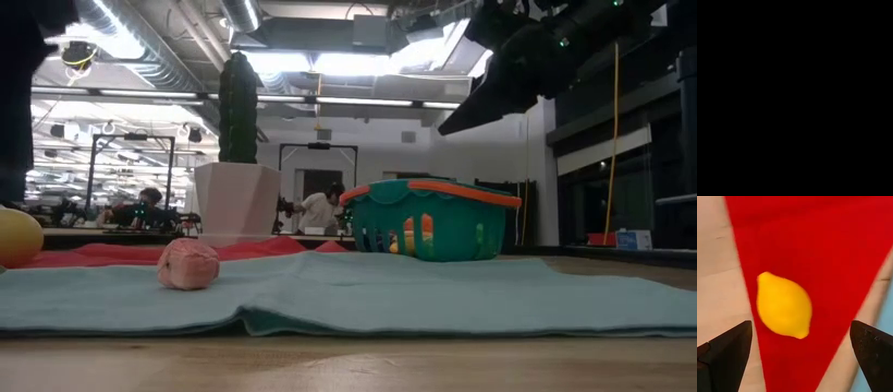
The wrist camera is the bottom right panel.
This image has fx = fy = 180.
Q1. Going 5.8 centimeters along the direction the fingers point: short of the yellow lemon at 784,311 still?
A1. No.

Q2. Tell me the sideways offset of the yellow lemon at 784,311 relative to the end effector. Reply in plain English.
A2. The horizontal offset in the image from the tool tip to the yellow lemon at 784,311 is 0.8 centimeters to the left.

